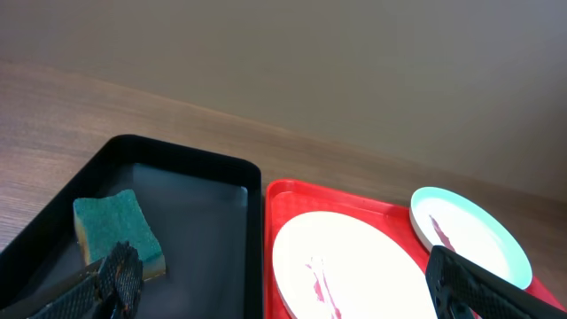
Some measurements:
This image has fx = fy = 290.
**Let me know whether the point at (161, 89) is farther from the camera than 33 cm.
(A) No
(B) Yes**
(B)

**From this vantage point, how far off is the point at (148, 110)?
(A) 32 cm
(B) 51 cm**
(B)

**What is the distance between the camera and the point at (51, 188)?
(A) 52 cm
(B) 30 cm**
(B)

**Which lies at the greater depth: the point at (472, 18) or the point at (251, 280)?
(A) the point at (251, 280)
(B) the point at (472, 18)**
(B)

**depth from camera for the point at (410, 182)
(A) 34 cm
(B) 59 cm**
(B)

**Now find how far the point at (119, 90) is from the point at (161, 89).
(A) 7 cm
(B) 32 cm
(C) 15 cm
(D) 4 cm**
(A)

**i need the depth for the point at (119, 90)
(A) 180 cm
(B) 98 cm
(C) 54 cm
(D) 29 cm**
(C)

